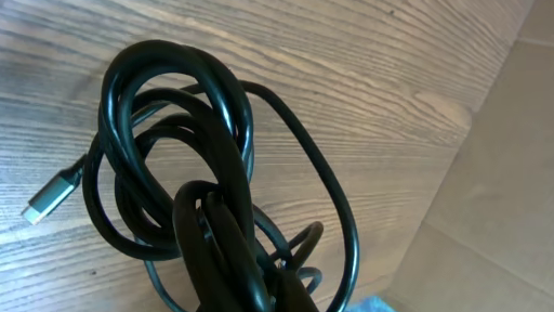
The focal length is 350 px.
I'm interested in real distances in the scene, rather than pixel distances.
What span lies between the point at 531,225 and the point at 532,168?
0.330 feet

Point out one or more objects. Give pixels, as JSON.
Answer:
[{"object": "silver plug", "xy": [49, 196]}]

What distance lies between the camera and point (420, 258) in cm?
75.5

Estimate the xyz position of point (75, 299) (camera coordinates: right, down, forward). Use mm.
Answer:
(-173, 123, 291)

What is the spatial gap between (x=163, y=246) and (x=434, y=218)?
2.381 feet

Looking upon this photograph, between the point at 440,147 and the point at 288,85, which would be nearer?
the point at 288,85

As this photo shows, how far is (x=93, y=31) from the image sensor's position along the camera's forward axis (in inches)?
8.52

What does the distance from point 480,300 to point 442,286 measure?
72 millimetres

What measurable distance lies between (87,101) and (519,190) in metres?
0.699

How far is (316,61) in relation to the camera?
35.1 centimetres

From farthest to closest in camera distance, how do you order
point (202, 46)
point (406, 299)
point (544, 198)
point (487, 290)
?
point (406, 299), point (487, 290), point (544, 198), point (202, 46)

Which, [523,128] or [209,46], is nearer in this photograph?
[209,46]

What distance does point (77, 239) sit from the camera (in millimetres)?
269

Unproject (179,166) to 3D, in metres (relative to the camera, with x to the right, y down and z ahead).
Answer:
(-0.085, 0.009, 0.301)

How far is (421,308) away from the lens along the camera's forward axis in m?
0.753

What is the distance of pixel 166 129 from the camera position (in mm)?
112

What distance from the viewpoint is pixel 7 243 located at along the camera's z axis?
236 mm

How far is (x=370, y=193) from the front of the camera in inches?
21.64
